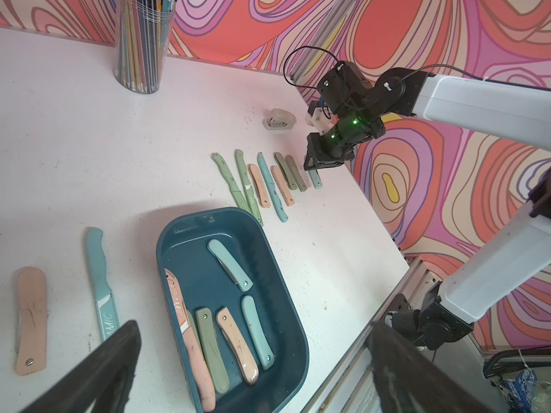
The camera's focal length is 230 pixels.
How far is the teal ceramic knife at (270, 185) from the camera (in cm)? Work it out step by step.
True size ≈ 16.2 cm
Opposite edges: (258, 153), (284, 221)
Apparent size = √((284 − 258)² + (221 − 153)²) = 73 px
Distance from the camera = focal length × true size ÷ apparent size = 230 × 16.2 ÷ 73 = 51.0 cm
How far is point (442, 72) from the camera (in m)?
0.57
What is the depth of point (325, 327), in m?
0.42
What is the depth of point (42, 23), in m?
0.41
